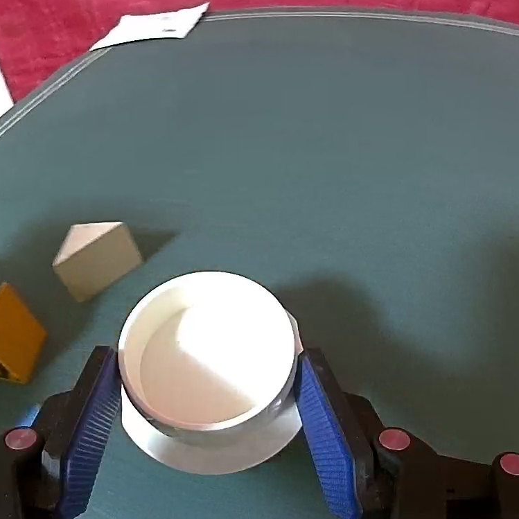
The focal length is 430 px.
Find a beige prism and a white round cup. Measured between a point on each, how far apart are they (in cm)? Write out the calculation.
Beige prism: pixel (98, 258), depth ≈ 19.9 cm
White round cup: pixel (208, 351), depth ≈ 11.3 cm
Difference across the image ≈ 5.6 cm
Depth difference = 19.9 - 11.3 = 8.6 cm
Total distance = √(difference across the image² + depth difference²) = √(5.6² + 8.6²) = 10.3 cm
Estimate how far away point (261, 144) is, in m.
0.269
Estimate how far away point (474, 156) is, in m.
0.216
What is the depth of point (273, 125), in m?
0.282
